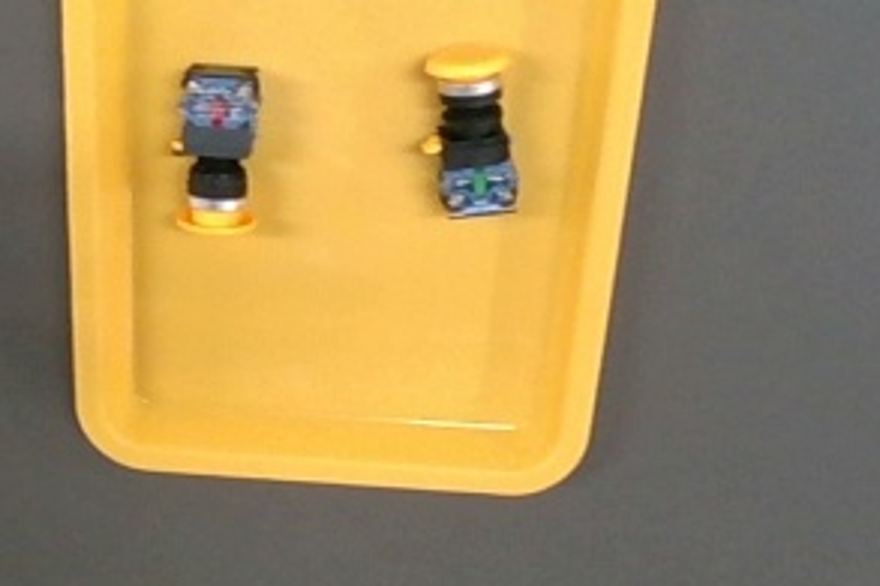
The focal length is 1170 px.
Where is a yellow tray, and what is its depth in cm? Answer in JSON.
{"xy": [364, 341], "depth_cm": 61.2}
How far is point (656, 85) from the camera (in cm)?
55.4
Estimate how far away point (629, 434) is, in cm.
62.2
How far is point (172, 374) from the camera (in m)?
0.63
